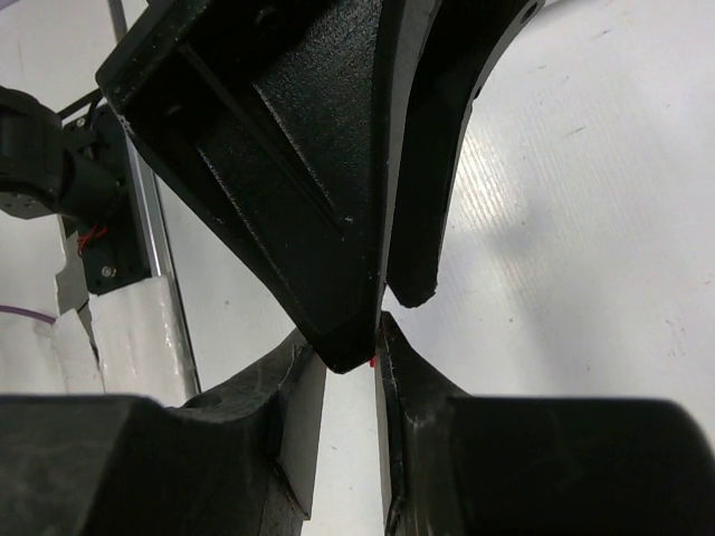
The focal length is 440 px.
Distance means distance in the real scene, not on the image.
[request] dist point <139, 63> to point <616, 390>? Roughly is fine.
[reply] about 35 centimetres
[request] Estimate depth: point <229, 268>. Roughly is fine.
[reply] about 41 centimetres
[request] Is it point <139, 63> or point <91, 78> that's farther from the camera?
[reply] point <91, 78>
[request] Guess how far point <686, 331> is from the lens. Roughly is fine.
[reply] about 31 centimetres
